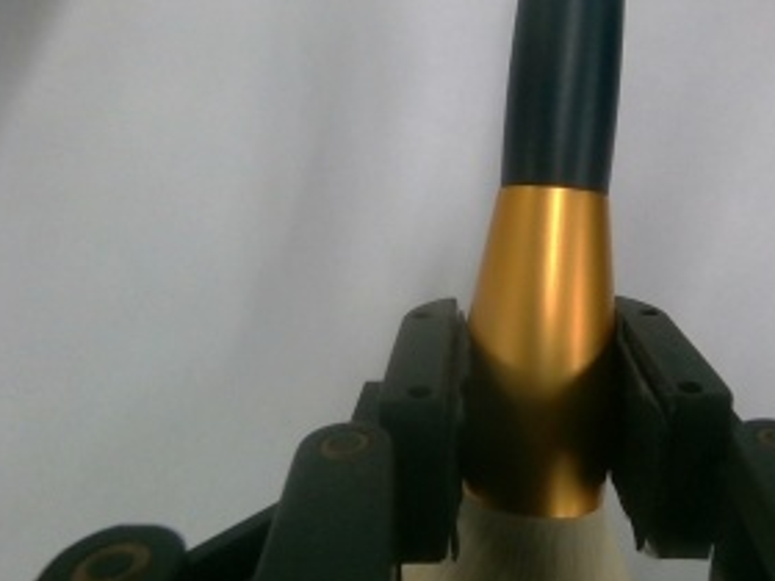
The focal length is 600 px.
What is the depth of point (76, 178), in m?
0.130
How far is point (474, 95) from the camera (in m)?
0.148
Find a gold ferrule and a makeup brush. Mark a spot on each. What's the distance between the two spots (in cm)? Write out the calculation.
Gold ferrule: pixel (543, 305), depth ≈ 7.8 cm
Makeup brush: pixel (543, 258), depth ≈ 7.8 cm
Offset in the image plane ≈ 0.6 cm
Depth offset = 7.8 - 7.8 = 0.0 cm
Total distance = √(offset in the image plane² + depth offset²) = √(0.6² + 0.0²) = 0.6 cm
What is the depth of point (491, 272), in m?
0.082
